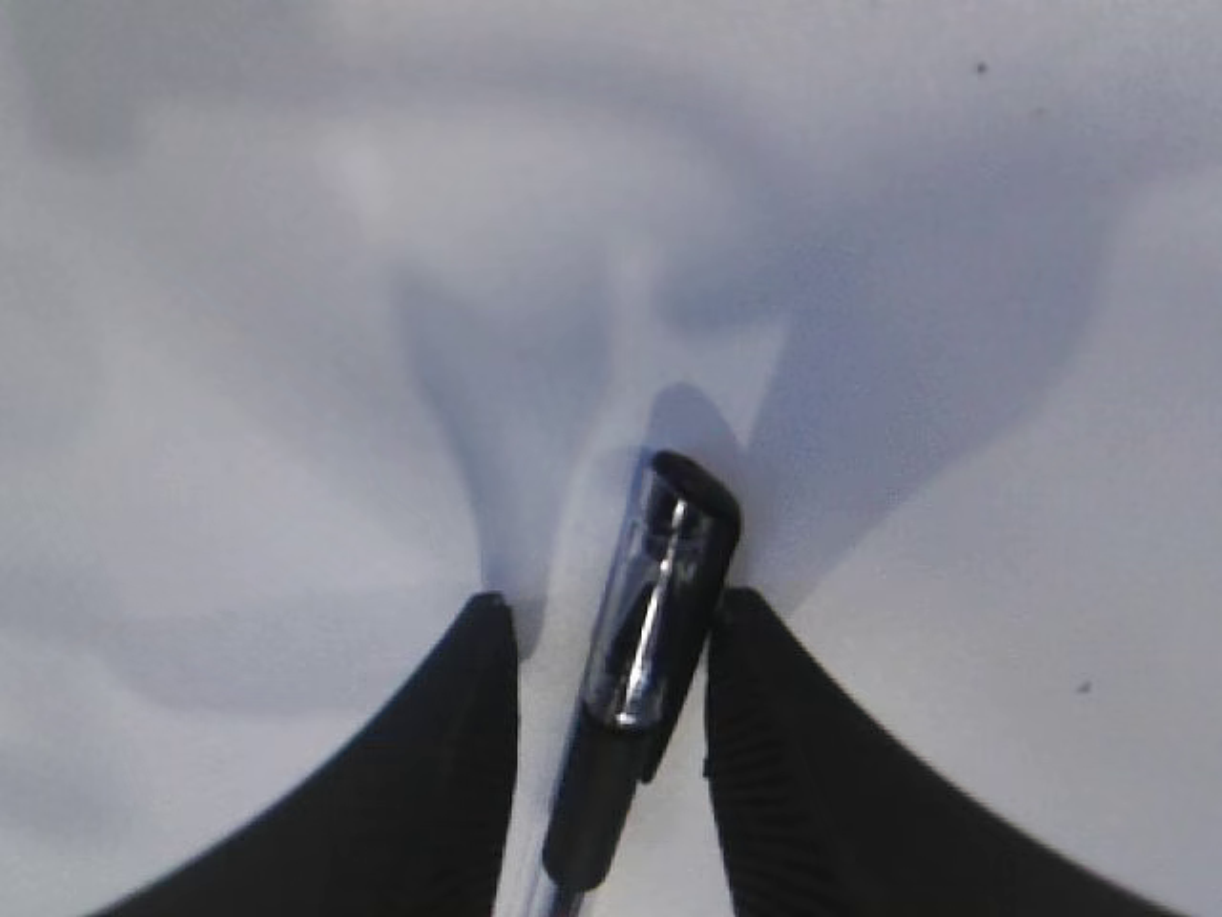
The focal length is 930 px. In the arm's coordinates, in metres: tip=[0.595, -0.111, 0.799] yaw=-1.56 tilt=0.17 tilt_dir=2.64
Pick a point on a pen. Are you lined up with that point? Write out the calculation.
Pen: pixel (684, 520)
Going straight down, the gripper lands at: (604, 619)
Gap right in the image ≈ 0.009 m
Gap up in the image ≈ 0.019 m
Image right, in the arm's axes = (cos(yaw), sin(yaw)) = (cos(-1.56), sin(-1.56)) = (0.011, -1.000)
Image up, in the arm's axes = (-sin(yaw), cos(yaw)) = (1.000, 0.011)
Move = gap right × image right + gap up × image up = 0.009 × (0.011, -1.000) + 0.019 × (1.000, 0.011) = (0.019, -0.009) m
New position = tip + move = (0.595, -0.111) + (0.019, -0.009) = (0.614, -0.120) m
Length of the move = √(0.019² + (-0.009)²) = 0.021 m
Lined up (within 0.02 m)? 0.021 ≥ 0.02, so no
